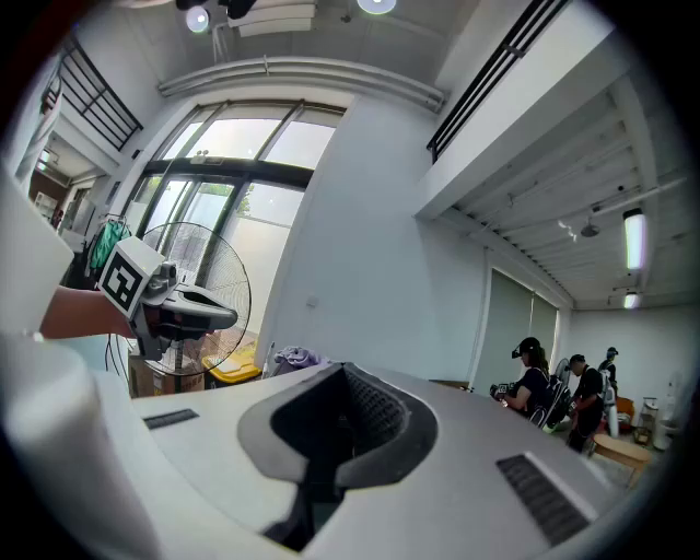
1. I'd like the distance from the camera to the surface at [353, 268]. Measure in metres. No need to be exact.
about 1.47 m
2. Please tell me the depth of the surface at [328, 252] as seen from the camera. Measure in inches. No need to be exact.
about 57 in
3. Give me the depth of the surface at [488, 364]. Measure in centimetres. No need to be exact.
about 167 cm
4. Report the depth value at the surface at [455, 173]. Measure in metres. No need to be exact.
about 0.99 m
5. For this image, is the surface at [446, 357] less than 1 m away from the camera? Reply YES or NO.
NO
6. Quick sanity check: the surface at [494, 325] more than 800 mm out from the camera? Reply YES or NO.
YES
